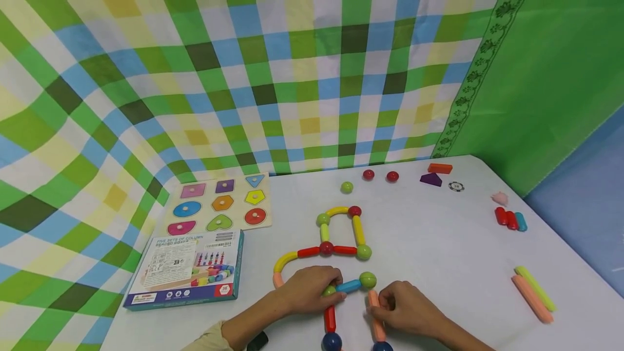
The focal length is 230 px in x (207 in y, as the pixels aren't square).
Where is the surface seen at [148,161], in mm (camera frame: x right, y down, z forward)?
(-432, -46, 620)

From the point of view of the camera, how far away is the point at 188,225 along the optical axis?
2.053 ft

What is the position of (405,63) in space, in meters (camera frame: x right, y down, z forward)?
(0.215, -0.276, 0.503)

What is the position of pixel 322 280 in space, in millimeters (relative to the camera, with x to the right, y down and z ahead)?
(26, 212, 421)

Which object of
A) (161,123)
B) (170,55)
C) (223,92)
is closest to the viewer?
(170,55)

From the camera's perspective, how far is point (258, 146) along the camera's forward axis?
66.6cm

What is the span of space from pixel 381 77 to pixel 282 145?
1.050ft

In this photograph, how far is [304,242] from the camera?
55.5cm

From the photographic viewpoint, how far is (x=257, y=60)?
48.5 centimetres

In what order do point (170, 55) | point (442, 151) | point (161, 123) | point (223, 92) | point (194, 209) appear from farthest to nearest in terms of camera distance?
point (442, 151) > point (194, 209) > point (161, 123) > point (223, 92) > point (170, 55)

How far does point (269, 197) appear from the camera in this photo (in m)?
0.68

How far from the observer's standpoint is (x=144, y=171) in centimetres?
60.8

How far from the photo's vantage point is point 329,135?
0.64 m

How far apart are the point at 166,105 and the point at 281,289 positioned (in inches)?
20.78

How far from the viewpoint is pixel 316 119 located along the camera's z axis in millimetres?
600

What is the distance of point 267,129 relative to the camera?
62.7cm

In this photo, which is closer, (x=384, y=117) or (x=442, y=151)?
(x=384, y=117)

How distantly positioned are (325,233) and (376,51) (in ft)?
1.51

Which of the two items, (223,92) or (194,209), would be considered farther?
(194,209)

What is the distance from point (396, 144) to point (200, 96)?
549mm

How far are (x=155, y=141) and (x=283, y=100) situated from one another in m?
0.37

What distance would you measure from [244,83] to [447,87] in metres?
0.49

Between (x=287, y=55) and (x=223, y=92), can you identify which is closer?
(x=287, y=55)
